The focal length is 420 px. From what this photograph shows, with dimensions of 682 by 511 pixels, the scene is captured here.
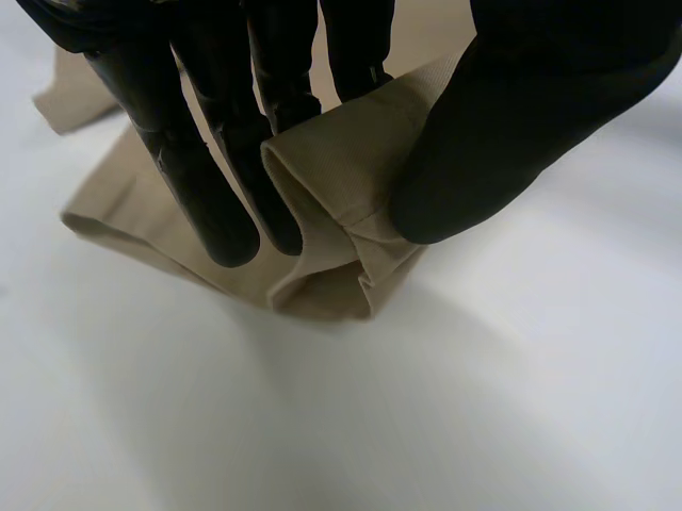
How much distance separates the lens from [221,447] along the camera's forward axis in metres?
0.18

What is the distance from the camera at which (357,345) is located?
189 millimetres

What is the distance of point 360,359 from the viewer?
184 millimetres

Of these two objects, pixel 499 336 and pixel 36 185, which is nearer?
pixel 499 336

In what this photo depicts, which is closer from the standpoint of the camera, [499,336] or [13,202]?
[499,336]

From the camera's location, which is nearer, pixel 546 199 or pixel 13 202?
pixel 546 199

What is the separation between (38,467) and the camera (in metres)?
0.19

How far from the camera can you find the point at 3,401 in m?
0.21

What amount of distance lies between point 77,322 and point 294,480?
0.14 metres

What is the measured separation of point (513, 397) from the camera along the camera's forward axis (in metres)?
0.17

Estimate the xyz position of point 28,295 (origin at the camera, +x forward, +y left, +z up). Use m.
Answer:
(0.235, 0.178, -0.021)

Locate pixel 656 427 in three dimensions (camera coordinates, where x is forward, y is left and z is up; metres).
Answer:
(0.155, -0.118, -0.063)

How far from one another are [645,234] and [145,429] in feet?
0.79

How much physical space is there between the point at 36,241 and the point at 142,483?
0.17 metres

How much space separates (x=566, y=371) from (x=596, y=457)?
0.03 m

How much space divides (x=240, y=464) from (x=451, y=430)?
88 mm

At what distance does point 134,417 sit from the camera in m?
0.19

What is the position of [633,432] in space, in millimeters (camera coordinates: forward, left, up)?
(156, -109, -65)

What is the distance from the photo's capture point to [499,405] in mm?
167

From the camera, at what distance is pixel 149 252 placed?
22.8 centimetres

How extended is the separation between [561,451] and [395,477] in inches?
2.49
